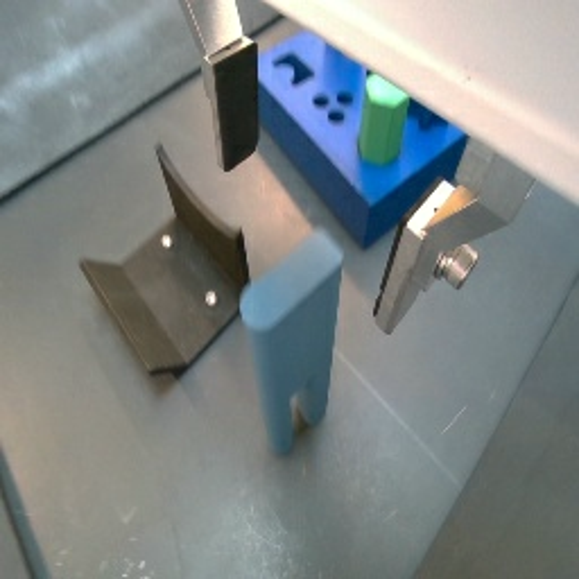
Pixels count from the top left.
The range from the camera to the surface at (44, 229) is 16 inches.
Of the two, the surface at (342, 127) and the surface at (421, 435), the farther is the surface at (342, 127).
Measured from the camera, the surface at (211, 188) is 16 inches away.
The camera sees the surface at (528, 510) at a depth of 9 inches.
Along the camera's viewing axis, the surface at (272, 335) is 6 inches out.
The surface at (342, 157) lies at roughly 14 inches from the camera.
